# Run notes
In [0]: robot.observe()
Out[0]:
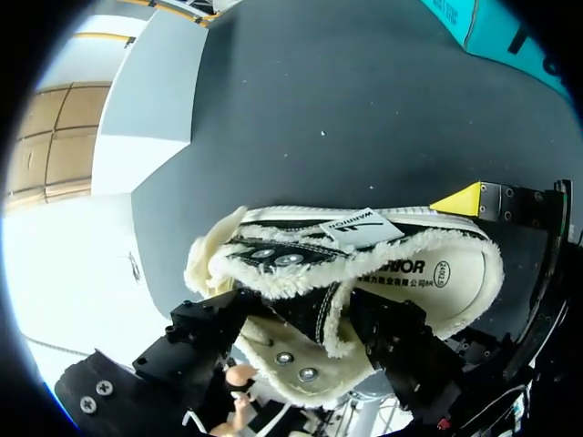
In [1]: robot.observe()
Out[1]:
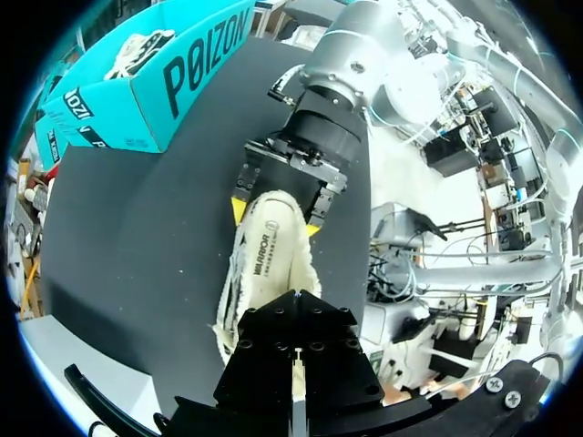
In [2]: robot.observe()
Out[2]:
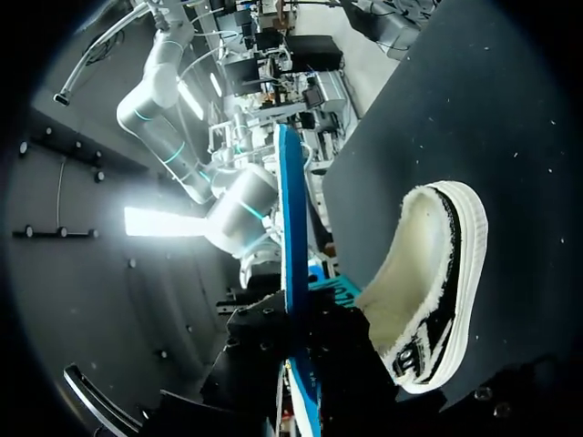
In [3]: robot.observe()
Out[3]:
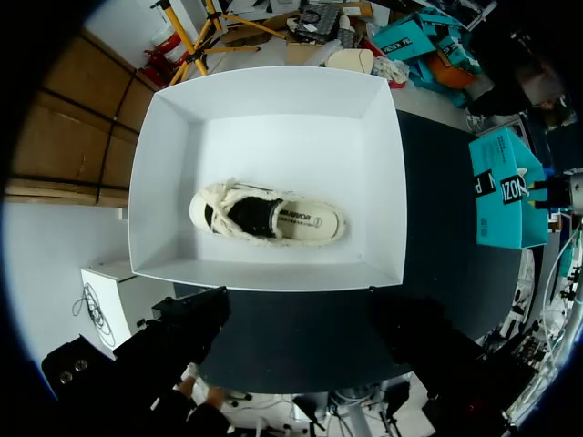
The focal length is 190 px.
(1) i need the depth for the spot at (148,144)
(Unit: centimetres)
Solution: 22.2 cm
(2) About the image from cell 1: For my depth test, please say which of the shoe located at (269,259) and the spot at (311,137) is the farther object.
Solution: the shoe located at (269,259)
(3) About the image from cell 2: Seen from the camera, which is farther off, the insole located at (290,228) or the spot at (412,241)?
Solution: the spot at (412,241)
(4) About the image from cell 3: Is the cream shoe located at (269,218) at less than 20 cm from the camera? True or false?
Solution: false
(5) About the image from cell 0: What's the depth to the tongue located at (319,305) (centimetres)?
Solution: 8.9 cm
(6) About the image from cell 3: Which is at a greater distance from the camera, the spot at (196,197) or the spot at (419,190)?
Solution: the spot at (419,190)
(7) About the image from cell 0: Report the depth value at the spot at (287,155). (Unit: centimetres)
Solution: 16.6 cm
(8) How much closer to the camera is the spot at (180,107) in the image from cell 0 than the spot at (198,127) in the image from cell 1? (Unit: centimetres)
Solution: 5.0 cm
